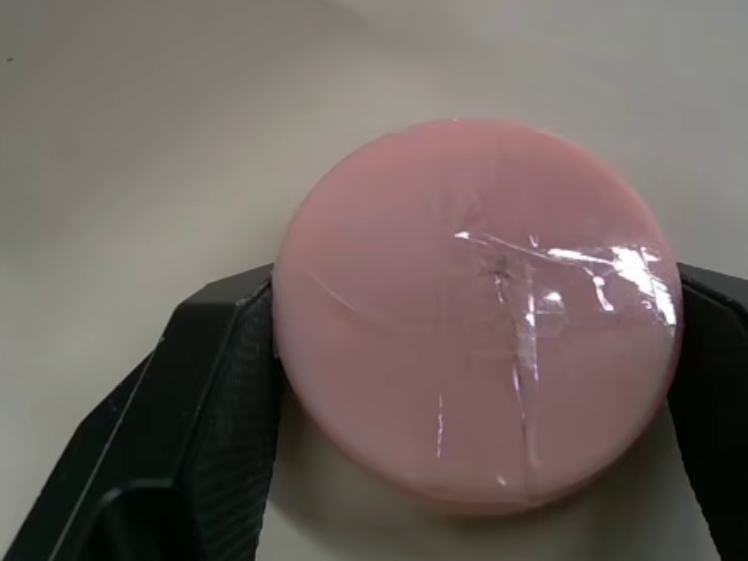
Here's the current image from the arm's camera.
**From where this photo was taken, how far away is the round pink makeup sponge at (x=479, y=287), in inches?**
3.3 inches from the camera.

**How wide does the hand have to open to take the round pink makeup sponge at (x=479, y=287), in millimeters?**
That'd be about 51 millimeters.

